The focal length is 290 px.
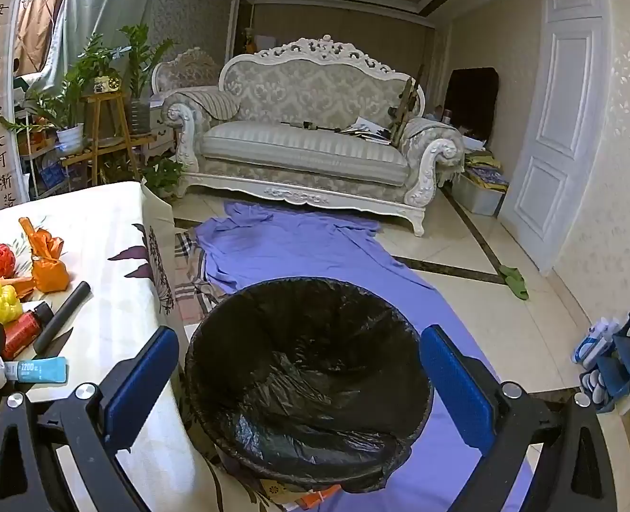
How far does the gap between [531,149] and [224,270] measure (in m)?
2.523

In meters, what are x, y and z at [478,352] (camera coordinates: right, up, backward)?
(0.679, -0.400, -1.030)

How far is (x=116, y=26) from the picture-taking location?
101.6cm

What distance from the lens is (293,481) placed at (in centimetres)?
18.6

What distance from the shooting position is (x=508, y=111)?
2224 millimetres

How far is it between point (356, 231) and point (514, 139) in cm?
197.2

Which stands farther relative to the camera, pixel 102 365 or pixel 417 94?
pixel 417 94

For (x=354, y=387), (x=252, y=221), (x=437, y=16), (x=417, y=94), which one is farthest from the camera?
(x=437, y=16)

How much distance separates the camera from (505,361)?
3.296 ft

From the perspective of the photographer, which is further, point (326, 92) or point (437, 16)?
point (437, 16)

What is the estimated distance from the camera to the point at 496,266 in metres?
1.654

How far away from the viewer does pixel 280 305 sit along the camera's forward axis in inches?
15.86

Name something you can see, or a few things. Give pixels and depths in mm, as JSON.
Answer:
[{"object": "black-lined round bin", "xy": [307, 382], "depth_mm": 431}]

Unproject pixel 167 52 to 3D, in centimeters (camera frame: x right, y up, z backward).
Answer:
(-168.5, 237.3, -247.9)

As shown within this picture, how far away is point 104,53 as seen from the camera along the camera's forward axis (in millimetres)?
862

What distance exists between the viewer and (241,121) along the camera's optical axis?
5.666ft

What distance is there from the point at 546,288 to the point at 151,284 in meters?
2.157

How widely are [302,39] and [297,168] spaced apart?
1.307 metres
